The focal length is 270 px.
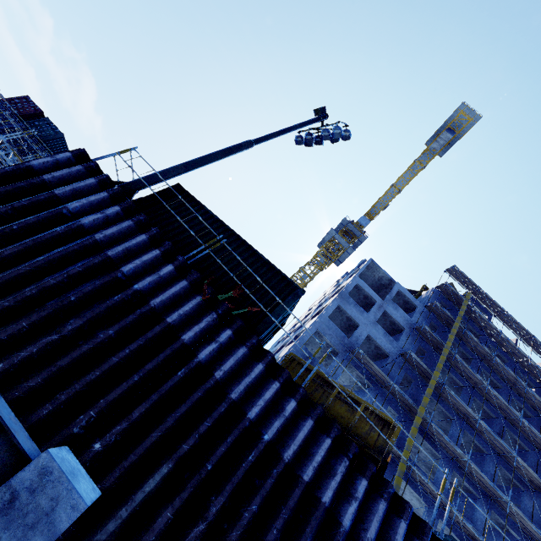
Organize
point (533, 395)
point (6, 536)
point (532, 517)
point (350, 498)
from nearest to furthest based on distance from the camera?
point (6, 536)
point (350, 498)
point (532, 517)
point (533, 395)

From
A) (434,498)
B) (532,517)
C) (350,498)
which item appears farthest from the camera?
(532,517)

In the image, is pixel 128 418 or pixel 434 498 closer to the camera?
pixel 128 418

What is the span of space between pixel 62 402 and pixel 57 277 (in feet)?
7.67

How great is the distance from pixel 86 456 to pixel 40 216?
4.80 m

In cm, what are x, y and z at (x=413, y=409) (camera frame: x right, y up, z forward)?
(1221, -1185, 2305)

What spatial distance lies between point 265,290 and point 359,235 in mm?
44758

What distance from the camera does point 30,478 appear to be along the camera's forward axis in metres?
2.24

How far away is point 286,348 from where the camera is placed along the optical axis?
83.0 feet

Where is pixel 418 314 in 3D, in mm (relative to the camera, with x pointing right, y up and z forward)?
(16616, -4971, 30297)

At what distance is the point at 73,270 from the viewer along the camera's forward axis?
17.9ft

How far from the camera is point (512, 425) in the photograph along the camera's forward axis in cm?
2683

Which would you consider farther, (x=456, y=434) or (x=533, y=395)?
(x=533, y=395)

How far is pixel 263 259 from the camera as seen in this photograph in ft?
28.6

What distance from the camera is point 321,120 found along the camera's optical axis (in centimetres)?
1373

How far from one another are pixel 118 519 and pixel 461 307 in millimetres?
34843

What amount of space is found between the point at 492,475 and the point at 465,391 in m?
6.75

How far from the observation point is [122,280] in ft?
19.0

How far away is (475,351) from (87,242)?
37.0 meters

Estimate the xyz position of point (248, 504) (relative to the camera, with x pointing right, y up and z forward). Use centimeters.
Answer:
(-38, -397, 459)

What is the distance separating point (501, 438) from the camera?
25625 millimetres

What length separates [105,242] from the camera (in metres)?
6.07
